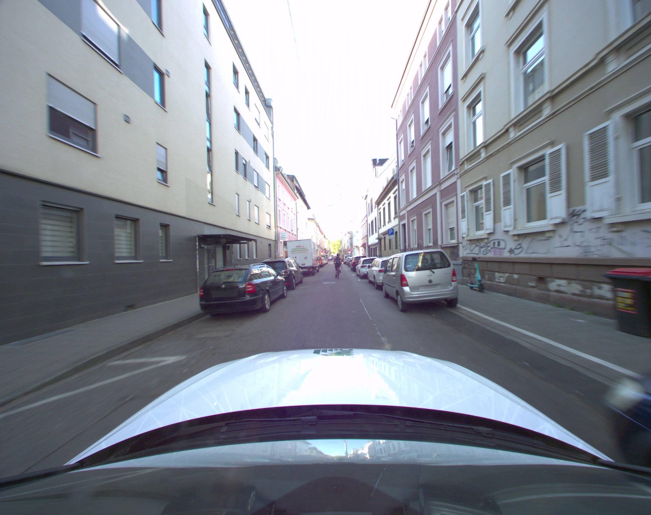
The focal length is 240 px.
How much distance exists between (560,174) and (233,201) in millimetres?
15089

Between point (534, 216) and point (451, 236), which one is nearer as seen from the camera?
point (534, 216)

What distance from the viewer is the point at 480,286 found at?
8560 millimetres

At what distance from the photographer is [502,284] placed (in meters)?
8.00

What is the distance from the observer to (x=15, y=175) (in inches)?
193

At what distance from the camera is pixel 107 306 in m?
6.72

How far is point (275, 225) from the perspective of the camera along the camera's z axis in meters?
25.6

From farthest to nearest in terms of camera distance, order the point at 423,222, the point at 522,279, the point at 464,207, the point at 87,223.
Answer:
the point at 423,222 → the point at 464,207 → the point at 522,279 → the point at 87,223

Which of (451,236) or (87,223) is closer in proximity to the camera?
(87,223)

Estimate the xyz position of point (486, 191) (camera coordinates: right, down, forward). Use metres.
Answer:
(5.61, -2.27, 8.75)

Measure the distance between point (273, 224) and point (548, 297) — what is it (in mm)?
22434

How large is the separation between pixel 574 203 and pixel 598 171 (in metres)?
0.83

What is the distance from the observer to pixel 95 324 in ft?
19.2

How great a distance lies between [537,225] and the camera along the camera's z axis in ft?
21.3

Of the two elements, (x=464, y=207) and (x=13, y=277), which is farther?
(x=464, y=207)

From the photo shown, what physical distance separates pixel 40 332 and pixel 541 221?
40.4 ft

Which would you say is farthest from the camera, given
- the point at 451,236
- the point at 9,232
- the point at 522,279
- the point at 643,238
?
the point at 451,236

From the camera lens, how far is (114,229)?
7.01 meters

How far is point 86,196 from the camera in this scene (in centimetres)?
622

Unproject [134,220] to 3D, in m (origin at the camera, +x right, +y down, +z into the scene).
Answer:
(-6.33, -1.13, 7.89)

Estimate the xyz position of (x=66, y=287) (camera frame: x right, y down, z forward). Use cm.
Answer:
(-620, 72, 574)

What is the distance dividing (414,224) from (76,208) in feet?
55.3

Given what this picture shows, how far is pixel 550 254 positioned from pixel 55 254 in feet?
40.1
